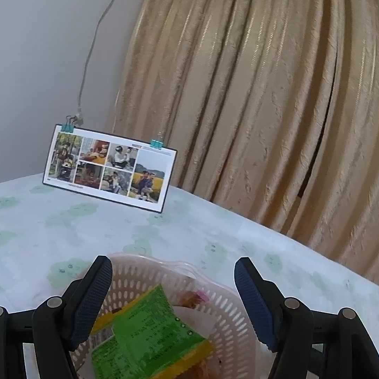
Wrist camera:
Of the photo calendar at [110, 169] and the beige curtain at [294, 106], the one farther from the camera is the beige curtain.
